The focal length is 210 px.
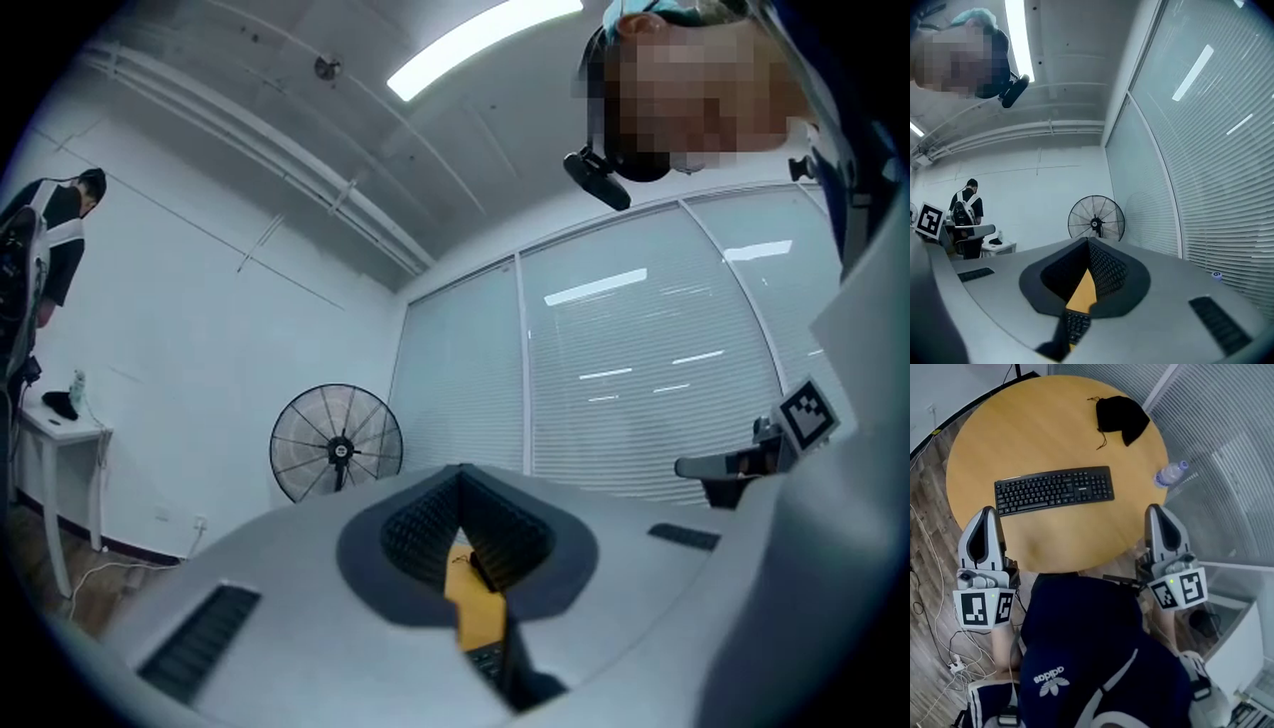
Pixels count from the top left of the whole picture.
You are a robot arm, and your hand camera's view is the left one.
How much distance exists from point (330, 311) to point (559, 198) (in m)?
1.848

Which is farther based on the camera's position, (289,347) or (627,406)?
(289,347)

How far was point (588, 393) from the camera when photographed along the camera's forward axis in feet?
2.578

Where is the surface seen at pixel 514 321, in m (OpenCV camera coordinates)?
(0.316, -0.249, 1.123)

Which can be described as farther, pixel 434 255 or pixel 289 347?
pixel 434 255

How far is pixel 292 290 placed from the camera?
1.254 m

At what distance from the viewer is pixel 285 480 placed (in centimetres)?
84.7

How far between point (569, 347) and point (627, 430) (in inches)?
16.59

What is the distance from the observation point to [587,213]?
39.75 inches

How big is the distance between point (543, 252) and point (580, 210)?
0.400m

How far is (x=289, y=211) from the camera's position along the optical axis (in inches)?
49.22

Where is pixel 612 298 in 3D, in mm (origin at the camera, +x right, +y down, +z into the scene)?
(711, -307, 826)

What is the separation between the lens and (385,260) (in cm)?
198.8

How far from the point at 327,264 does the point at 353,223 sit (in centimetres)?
39.9

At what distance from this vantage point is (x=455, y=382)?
1231 mm

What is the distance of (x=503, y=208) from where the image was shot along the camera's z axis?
1.477 meters

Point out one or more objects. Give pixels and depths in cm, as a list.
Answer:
- standing fan (337,445): 106.6 cm

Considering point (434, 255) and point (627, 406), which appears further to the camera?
point (434, 255)
